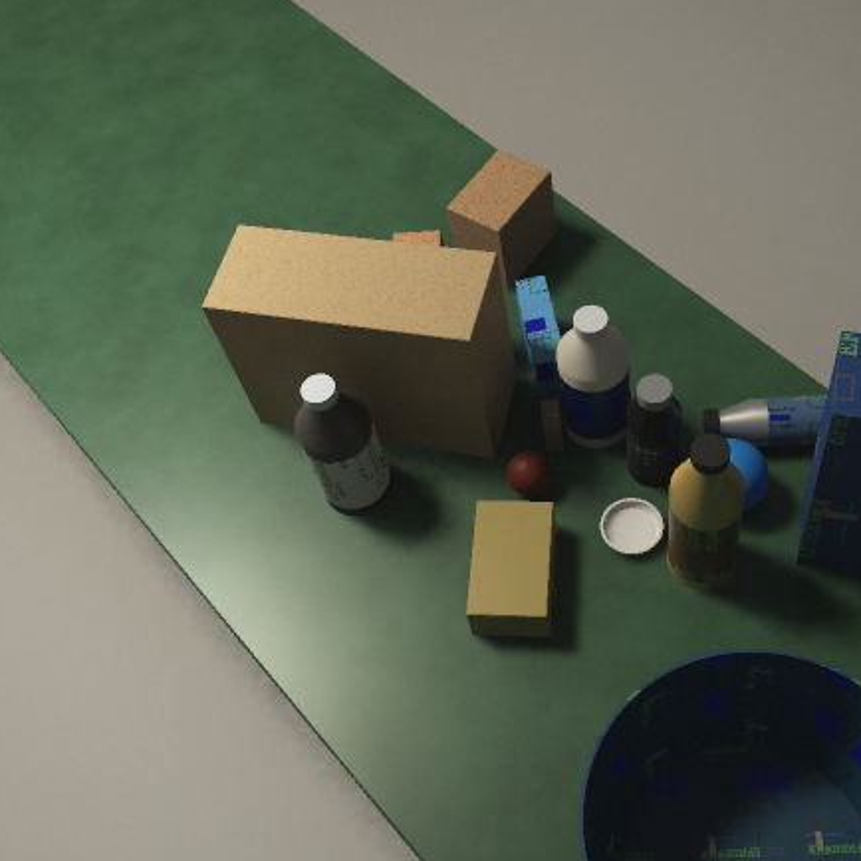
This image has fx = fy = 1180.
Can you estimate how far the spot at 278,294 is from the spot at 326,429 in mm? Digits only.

128

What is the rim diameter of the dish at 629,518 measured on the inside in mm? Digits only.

52

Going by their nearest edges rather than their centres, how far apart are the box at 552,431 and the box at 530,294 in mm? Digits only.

36

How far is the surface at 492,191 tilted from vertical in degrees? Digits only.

90

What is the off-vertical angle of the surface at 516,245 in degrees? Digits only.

0

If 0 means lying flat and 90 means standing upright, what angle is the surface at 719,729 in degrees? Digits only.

68

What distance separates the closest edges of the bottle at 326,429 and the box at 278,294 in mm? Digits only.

19

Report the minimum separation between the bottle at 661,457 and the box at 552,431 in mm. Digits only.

62

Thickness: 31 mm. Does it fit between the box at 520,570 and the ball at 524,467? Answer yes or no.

no

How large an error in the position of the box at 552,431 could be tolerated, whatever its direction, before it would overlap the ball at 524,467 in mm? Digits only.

17

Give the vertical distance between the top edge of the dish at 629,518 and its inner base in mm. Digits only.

9

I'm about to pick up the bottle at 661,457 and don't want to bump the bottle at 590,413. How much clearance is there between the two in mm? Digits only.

18

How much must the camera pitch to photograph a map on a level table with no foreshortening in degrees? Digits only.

34

